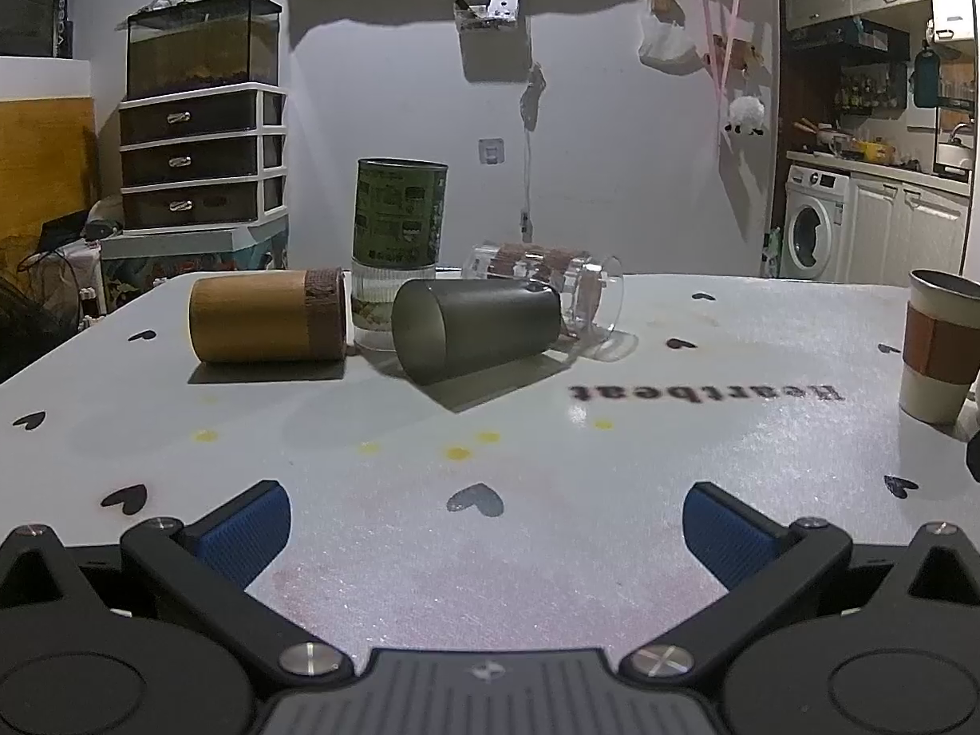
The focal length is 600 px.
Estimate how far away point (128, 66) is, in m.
1.00
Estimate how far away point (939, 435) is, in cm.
33.6
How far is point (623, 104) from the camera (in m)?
1.21
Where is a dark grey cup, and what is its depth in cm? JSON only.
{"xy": [476, 325], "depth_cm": 40.3}
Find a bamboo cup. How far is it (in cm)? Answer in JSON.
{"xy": [269, 317], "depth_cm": 42.2}
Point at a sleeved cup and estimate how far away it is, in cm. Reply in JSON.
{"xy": [947, 353], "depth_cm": 32.8}
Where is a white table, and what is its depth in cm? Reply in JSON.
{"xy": [594, 537], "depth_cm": 26.6}
